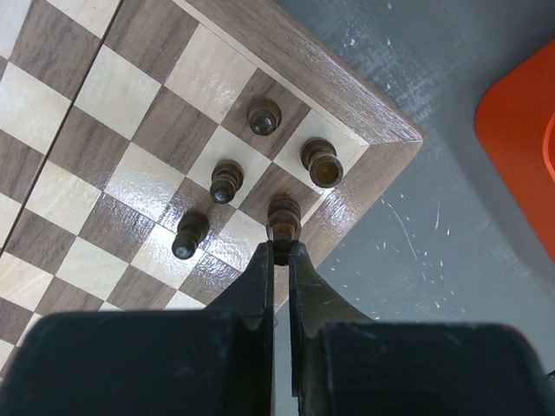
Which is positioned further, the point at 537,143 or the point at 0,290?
the point at 0,290

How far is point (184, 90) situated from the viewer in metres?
0.149

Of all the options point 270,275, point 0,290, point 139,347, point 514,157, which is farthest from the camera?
point 0,290

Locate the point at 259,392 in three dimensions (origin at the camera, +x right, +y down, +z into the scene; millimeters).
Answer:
(-4, 36, 66)

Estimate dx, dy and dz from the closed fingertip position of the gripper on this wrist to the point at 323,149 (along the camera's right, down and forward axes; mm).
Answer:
(17, -45, 0)

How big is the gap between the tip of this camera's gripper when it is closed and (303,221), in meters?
0.031

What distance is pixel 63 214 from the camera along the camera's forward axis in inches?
6.72

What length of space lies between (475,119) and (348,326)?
7.33 inches

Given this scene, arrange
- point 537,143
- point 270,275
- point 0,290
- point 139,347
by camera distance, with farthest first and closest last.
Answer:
point 0,290 → point 537,143 → point 270,275 → point 139,347

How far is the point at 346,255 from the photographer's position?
8.38 inches

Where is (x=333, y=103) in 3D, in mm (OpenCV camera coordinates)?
(23, -48, 153)

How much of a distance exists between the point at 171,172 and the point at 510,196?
0.193m

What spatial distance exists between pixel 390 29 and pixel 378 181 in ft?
0.245

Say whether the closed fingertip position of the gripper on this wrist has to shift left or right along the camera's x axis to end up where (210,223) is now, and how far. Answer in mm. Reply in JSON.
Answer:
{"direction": "left", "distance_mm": 38}

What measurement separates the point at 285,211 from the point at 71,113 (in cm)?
10.7

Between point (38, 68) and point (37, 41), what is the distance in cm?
1.1

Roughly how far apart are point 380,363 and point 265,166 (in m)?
0.138

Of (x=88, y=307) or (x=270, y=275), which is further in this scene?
(x=88, y=307)

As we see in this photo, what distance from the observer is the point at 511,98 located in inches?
6.19

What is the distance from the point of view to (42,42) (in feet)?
0.462

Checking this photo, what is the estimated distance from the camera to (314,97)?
15.2 cm

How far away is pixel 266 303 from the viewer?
0.272 feet

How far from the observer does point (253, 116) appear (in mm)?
130

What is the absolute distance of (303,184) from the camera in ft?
0.551

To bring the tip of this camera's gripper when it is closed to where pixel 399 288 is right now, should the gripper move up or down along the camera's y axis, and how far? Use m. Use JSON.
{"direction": "down", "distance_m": 0.034}

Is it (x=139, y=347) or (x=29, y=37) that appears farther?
(x=29, y=37)

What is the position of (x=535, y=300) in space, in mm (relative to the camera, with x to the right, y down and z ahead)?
(174, 63, 230)
